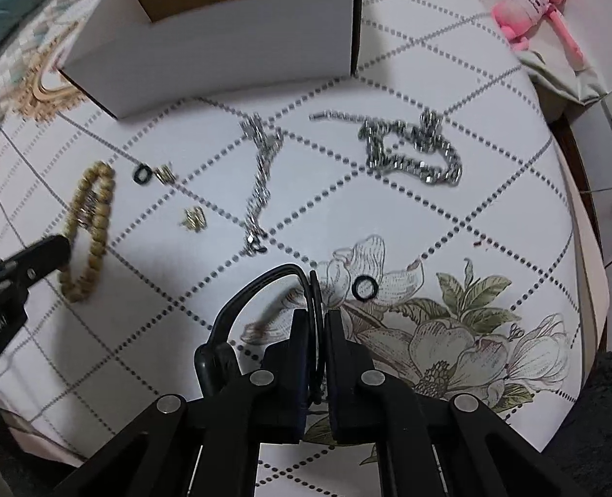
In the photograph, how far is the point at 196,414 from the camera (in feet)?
0.214

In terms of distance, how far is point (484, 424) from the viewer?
0.053 metres

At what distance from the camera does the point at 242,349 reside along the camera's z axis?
14.9cm

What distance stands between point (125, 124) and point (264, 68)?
0.112 meters

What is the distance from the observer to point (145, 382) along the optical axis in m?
0.151

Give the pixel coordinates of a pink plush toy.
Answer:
[534, 3]

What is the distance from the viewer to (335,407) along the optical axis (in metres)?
0.069

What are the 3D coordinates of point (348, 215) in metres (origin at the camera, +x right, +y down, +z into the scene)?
(0.022, -0.017, 0.154)

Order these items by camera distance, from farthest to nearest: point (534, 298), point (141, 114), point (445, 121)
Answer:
point (141, 114) > point (445, 121) > point (534, 298)

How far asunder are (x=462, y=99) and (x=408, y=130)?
0.049m

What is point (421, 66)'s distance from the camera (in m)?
0.163

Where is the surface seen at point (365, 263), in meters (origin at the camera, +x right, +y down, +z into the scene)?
(0.030, 0.008, 0.150)

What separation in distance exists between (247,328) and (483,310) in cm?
12.6

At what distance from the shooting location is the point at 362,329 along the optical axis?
0.146 metres

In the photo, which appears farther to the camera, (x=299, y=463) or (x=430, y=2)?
(x=430, y=2)

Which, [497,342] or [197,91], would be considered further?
[197,91]

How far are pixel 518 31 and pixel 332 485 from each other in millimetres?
839

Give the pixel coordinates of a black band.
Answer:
(241, 305)

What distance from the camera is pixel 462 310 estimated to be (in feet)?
0.464
